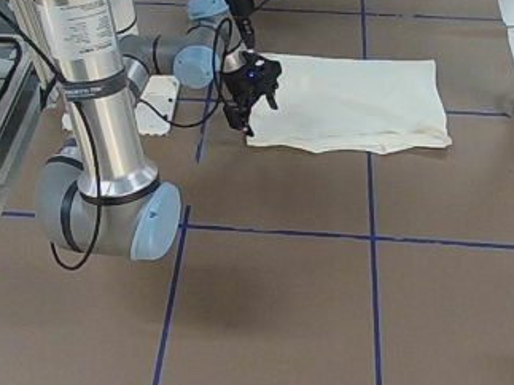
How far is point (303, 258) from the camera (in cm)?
120.3
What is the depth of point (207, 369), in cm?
106.4
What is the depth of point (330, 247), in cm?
122.0
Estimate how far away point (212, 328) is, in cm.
111.2
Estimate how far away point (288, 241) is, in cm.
122.9
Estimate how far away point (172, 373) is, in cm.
106.1
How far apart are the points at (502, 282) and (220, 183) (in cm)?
62.8
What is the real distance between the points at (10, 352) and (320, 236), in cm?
64.4
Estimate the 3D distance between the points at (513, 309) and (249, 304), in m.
0.511
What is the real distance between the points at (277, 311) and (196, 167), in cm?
41.5
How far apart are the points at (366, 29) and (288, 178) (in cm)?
60.7
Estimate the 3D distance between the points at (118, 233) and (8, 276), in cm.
45.9
